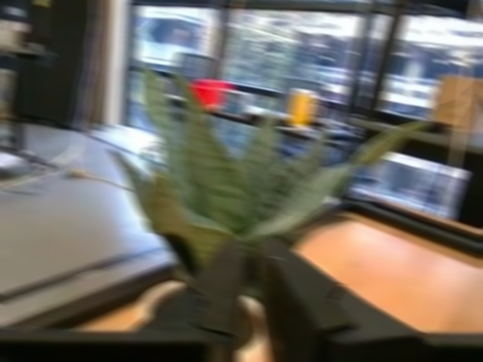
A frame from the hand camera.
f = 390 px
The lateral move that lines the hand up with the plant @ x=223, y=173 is 0.2 inches left.
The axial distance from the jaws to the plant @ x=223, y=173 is 4.3 inches.
